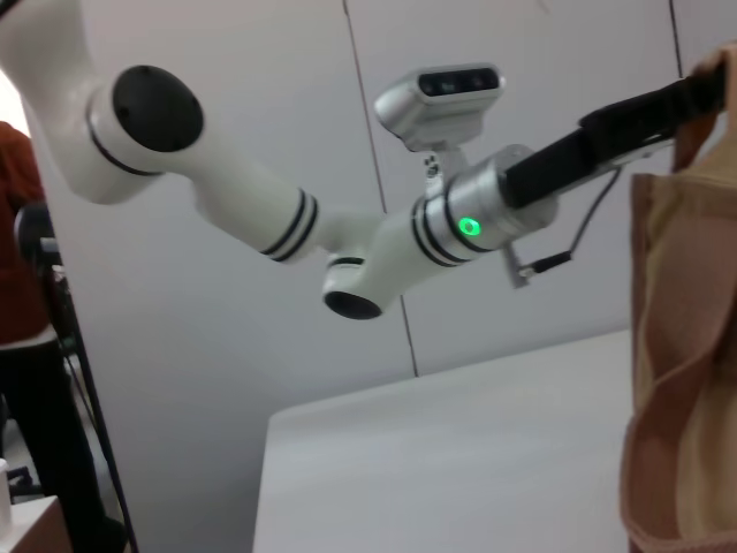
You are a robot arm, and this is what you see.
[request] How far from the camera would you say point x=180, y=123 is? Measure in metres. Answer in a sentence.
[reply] From the viewpoint of this photo, point x=180, y=123 is 0.46m away.
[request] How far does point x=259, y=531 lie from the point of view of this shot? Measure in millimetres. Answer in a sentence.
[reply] The camera sees point x=259, y=531 at a depth of 545mm.
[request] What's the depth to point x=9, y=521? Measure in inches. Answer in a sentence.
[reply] Relative to the camera, point x=9, y=521 sits at a depth of 45in.
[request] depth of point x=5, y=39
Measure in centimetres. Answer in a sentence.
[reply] From the lens, point x=5, y=39 is about 43cm away.
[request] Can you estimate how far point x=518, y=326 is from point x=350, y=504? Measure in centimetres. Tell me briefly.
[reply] Straight-line distance, point x=350, y=504 to point x=518, y=326: 42cm.
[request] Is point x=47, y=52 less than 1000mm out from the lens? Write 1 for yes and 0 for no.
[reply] 1
